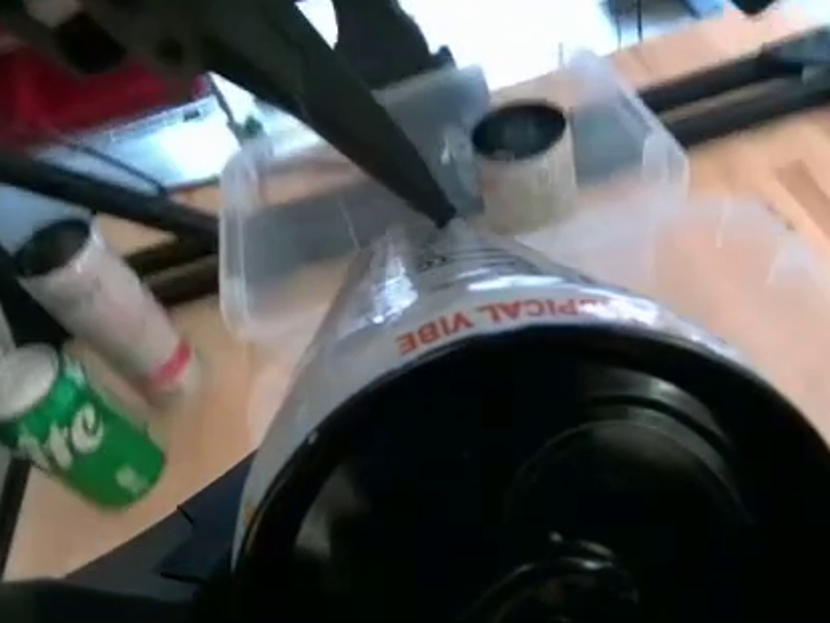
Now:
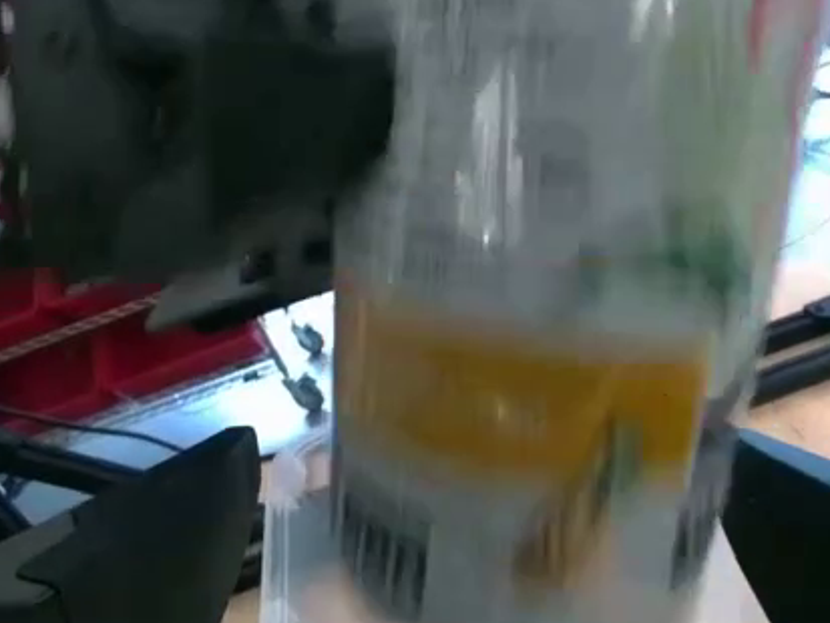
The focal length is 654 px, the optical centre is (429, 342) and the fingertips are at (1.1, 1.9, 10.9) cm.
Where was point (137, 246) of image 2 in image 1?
out of view
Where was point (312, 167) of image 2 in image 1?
out of view
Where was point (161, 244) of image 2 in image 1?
out of view
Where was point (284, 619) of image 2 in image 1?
[243, 292]
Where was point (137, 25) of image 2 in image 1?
out of view
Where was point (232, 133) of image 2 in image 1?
out of view
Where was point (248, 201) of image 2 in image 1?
out of view
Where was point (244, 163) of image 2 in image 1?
out of view
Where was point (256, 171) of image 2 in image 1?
out of view
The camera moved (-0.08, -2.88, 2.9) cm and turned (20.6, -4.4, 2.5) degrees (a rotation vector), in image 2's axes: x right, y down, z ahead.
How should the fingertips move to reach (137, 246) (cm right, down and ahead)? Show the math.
In image 1: out of view, so can't triangulate
Estimated depth ~ 11.4 cm
Right of the camera = (x - centre x) * depth / focal length = (137 - 429) * 11.4 / 654 = -5.1 cm
Down from the camera = (y - centre y) * depth / focal length = (246 - 342) * 11.4 / 654 = -1.7 cm
From the fingertips = (right, down, depth) - fingertips = (-5.1, -1.7, 11.4) - (1.1, 1.9, 10.9) = (-6.2, -3.6, 0.5) cm
Between the fingers? no
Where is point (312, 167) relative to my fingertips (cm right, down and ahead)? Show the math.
In image 1: out of view, so can't triangulate
Estimated depth ~ 8.9 cm
Right of the camera = (x - centre x) * depth / focal length = (312 - 429) * 8.9 / 654 = -1.6 cm
Down from the camera = (y - centre y) * depth / focal length = (167 - 342) * 8.9 / 654 = -2.4 cm
From the fingertips = (right, down, depth) - fingertips = (-1.6, -2.4, 8.9) - (1.1, 1.9, 10.9) = (-2.7, -4.3, -2.0) cm
Between the fingers? no
